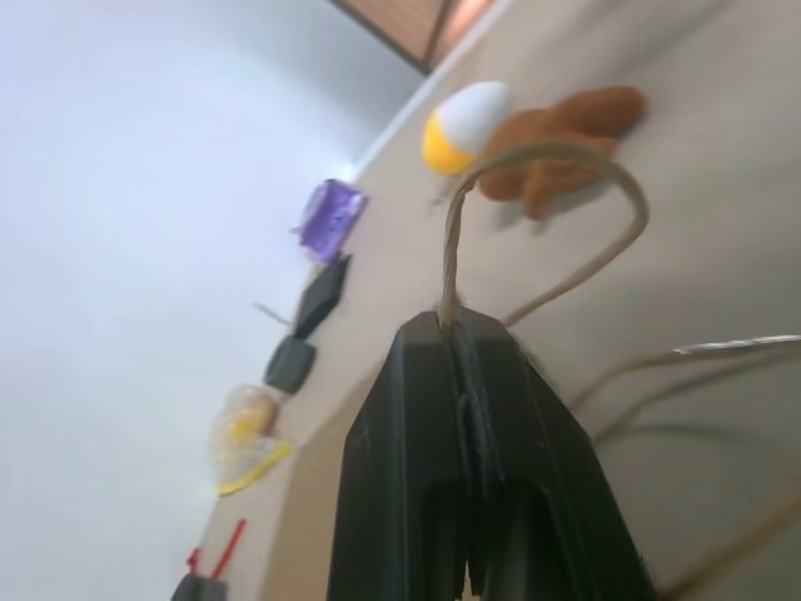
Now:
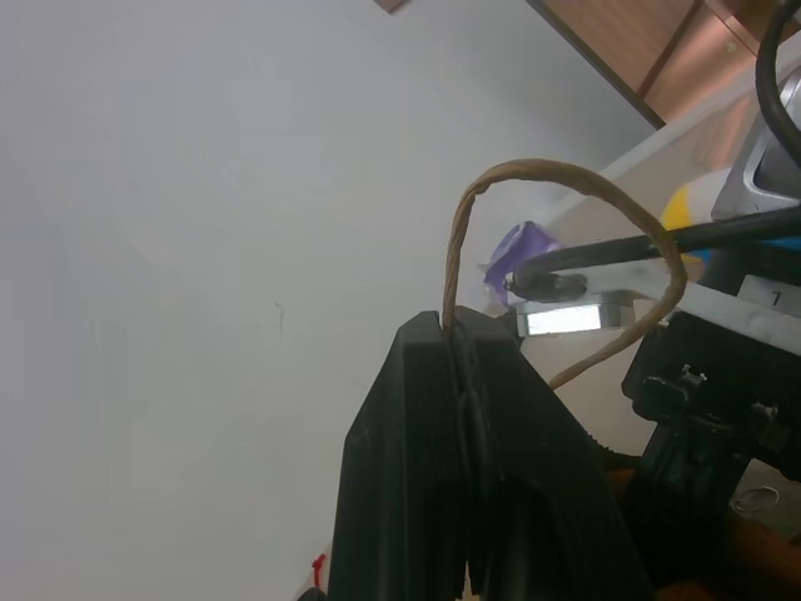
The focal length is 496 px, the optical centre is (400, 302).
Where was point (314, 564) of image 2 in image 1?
[189, 556]
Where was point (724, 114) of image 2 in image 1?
[472, 58]
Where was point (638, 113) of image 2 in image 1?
[417, 71]
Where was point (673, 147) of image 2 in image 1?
[440, 91]
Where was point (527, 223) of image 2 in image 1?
[330, 181]
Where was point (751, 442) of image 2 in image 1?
moved
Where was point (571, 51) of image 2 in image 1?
[345, 17]
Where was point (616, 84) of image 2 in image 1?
[392, 46]
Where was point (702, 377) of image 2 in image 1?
moved
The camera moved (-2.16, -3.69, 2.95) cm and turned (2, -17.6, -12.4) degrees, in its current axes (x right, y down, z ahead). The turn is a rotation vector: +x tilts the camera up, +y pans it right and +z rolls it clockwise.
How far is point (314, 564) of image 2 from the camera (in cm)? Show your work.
Same point in image 1: (189, 556)
Lens distortion: small
With the camera's turn undone = (189, 556) rotated by (-2, 17.6, 12.4) degrees = (303, 522)
Disparity in y = 522 - 564 = -42 px
Pixels from centre = 522 - 302 = 220 px
Depth = (focal length * move down - pixels from centre * move ahead) / disparity = (496 * (-3.69) - 220 * 2.95) / (-42) = (-1830.24 - 649) / (-42) = -2479.24 / (-42) = 59.0 cm
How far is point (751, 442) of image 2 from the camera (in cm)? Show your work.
Same point in image 1: it moved, so can't triangulate
Depth ~ 13.1 cm
